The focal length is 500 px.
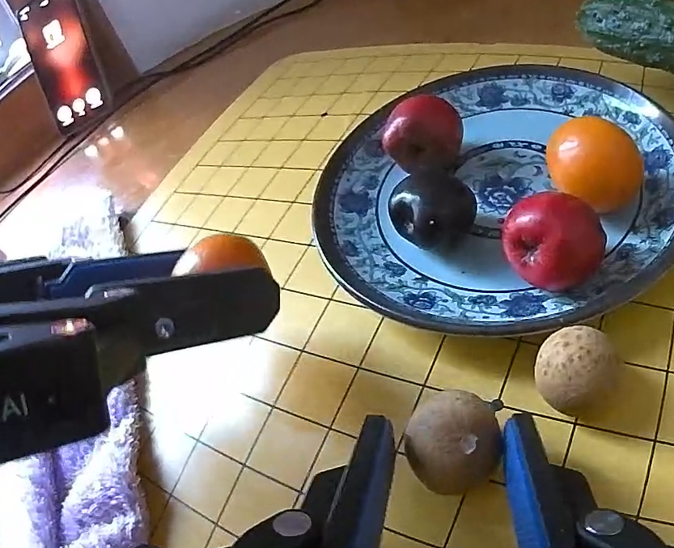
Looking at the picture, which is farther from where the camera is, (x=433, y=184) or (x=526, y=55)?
(x=526, y=55)

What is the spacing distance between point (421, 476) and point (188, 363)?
0.368 ft

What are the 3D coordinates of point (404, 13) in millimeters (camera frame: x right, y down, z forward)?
(43, -203, 348)

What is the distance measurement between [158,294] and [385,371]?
7.8 cm

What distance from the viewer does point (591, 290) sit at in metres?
0.135

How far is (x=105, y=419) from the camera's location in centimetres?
7.5

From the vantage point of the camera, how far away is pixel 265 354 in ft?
0.590

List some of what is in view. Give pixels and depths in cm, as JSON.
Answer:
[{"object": "phone", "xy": [64, 55], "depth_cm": 43.2}, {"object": "brown longan", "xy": [452, 452], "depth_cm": 10.8}]

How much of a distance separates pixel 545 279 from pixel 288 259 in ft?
0.359

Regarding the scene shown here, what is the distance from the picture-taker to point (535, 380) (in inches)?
4.83

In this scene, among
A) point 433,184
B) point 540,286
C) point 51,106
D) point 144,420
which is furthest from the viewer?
point 51,106

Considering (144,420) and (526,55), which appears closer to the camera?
(144,420)

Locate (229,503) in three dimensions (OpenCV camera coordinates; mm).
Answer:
(-38, 73, 148)

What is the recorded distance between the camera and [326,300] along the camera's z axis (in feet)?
0.606

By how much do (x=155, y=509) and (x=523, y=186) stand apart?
18.2 cm

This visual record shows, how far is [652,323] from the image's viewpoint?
5.11 inches

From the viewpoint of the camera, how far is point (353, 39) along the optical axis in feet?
1.127

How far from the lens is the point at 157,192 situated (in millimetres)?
293
